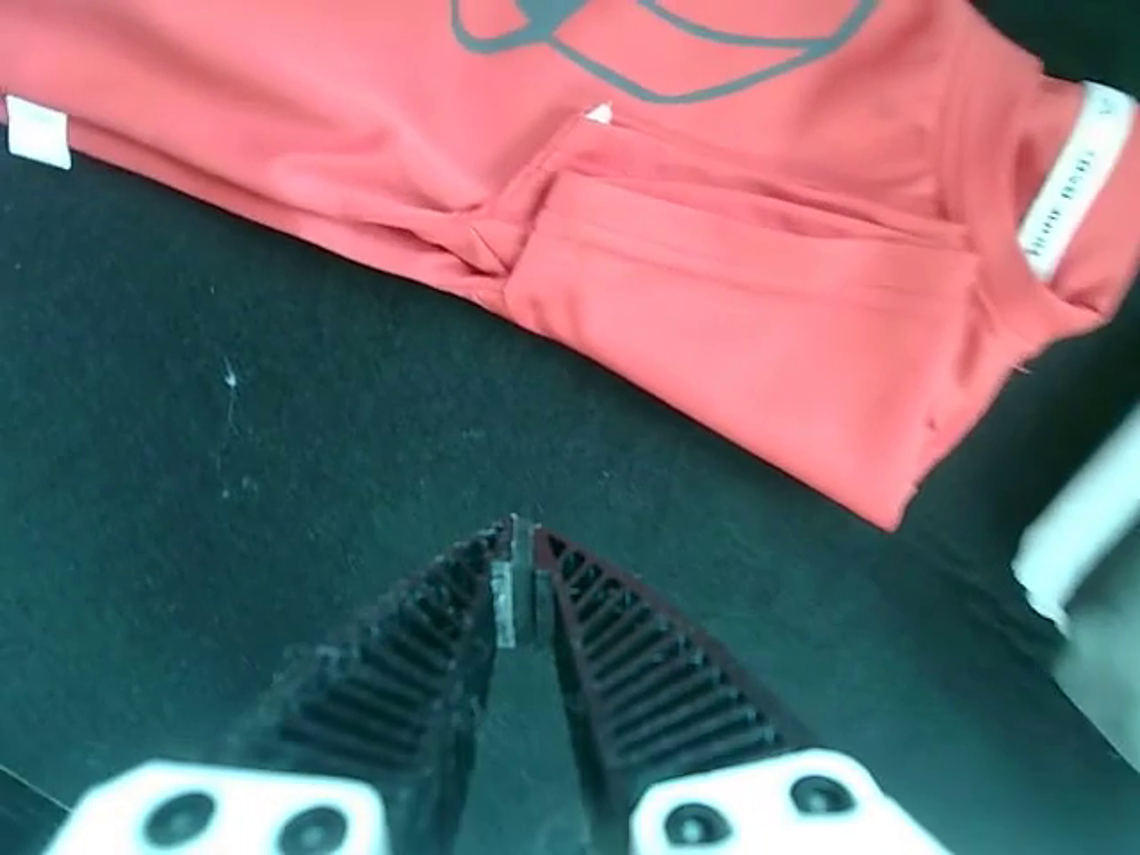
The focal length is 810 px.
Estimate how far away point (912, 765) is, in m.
0.282
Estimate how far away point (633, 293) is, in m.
0.231
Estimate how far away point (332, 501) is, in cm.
24.7
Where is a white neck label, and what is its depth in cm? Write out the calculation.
Position in the image: (1067, 187)
Endpoints: (1032, 274), (1114, 90)
Size in pixels = √((1114 - 1032)² + (274 - 90)²) = 201 px
True size ≈ 5.3 cm
Depth = focal length × true size / size in pixels = 810 × 5.3 / 201 = 21.4 cm
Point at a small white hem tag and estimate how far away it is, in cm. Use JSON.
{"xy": [31, 132], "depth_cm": 21.4}
